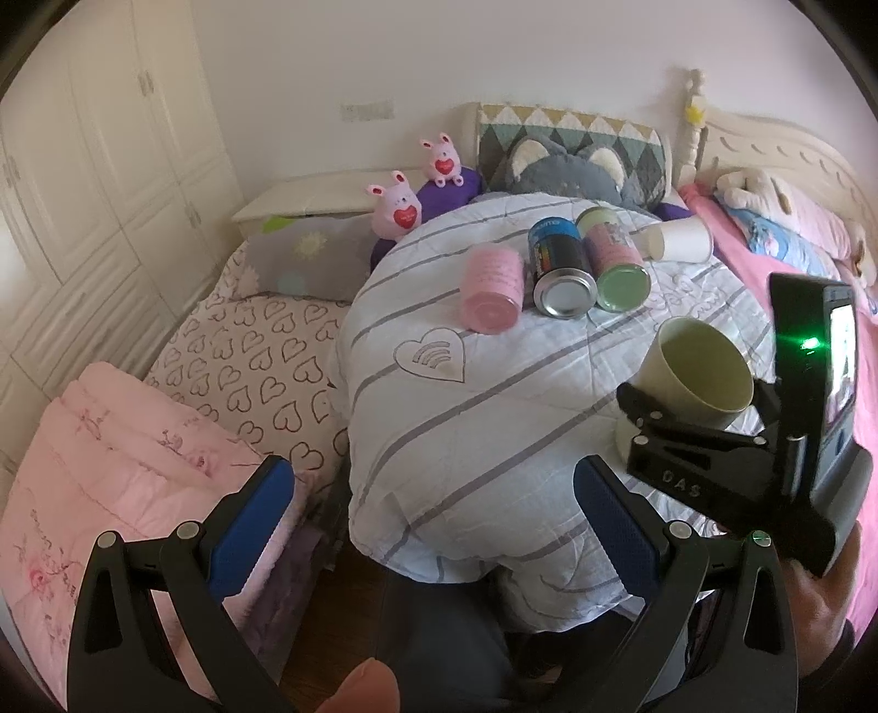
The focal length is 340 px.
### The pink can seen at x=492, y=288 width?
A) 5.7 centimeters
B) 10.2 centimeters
A

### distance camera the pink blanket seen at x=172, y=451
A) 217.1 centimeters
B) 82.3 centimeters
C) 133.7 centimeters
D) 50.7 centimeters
D

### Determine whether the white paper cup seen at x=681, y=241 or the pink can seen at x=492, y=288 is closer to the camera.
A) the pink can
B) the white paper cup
A

